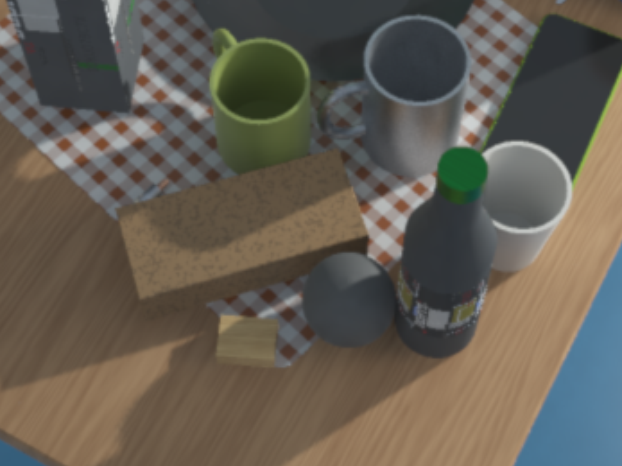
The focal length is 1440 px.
the phone near (561, 90) z distance from camera:
112 centimetres.
the bottle near (447, 258) or the mug near (414, 76) farther away:
The mug.
the spot at (239, 250) range from camera:
103 centimetres.
estimated depth of the spot at (613, 76):
113 centimetres.
